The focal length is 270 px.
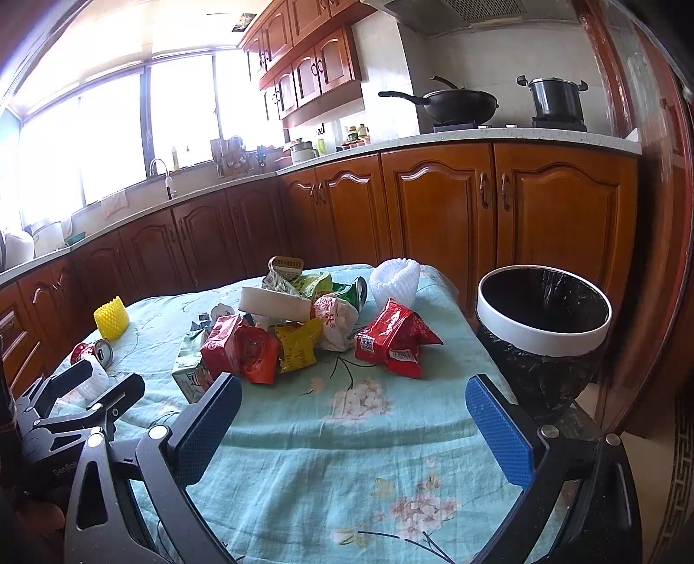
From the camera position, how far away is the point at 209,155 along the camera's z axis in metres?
1.640

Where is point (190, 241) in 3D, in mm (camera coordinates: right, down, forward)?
(-937, -329, 1322)

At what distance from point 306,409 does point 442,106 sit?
3.477 ft

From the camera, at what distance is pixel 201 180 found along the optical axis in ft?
5.176

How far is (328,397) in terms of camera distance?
0.765 feet

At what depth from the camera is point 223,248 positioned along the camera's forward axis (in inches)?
57.23

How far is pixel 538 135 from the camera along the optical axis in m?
0.462

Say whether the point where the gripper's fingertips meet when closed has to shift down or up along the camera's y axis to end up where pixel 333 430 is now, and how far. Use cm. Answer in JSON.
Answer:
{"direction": "down", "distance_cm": 6.6}

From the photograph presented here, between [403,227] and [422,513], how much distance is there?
965 millimetres

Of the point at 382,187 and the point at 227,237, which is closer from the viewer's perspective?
the point at 382,187

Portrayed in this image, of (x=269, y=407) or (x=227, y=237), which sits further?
(x=227, y=237)

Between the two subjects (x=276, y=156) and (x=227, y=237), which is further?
(x=276, y=156)

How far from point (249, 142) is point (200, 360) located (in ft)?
6.952

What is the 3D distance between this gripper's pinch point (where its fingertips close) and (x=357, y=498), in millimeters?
97

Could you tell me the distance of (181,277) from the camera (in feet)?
4.395

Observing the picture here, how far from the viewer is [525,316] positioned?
1.229 ft

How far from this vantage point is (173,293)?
4.376 ft

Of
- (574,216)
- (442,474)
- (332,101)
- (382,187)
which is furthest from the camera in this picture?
(332,101)

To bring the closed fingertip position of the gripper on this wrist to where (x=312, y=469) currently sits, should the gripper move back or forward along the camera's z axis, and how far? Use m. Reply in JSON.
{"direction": "forward", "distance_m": 0.035}

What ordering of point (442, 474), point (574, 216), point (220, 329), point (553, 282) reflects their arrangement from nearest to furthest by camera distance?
point (442, 474)
point (220, 329)
point (553, 282)
point (574, 216)

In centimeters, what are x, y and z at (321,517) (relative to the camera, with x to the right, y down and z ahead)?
(-2.0, 14.2, 12.9)

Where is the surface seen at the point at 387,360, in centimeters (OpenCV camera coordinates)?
(3.3, 5.9, 24.6)

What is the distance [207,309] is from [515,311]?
0.550m

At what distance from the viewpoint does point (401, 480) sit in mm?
149

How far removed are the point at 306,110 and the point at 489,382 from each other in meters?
2.062

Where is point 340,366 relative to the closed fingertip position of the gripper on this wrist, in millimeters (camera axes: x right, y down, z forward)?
(-14, 34, 141)

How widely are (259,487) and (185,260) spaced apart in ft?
5.013
